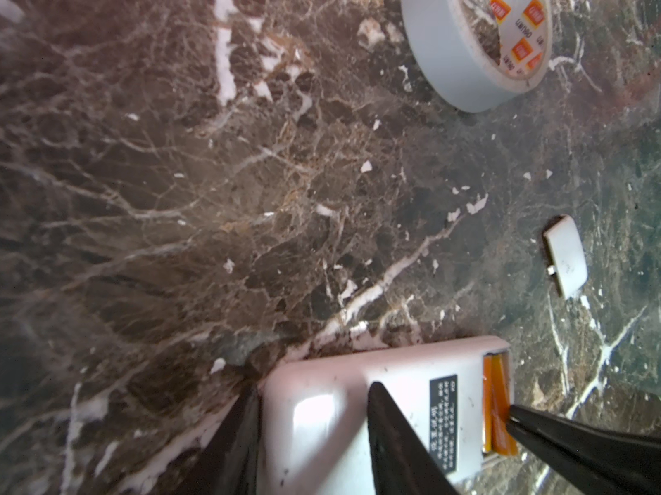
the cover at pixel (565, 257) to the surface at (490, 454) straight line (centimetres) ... 14.0
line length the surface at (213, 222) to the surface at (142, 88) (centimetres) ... 4.4
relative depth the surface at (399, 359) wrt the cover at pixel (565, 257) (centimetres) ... -9.4
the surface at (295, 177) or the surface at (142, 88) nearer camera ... surface at (142, 88)
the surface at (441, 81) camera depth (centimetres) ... 14.4
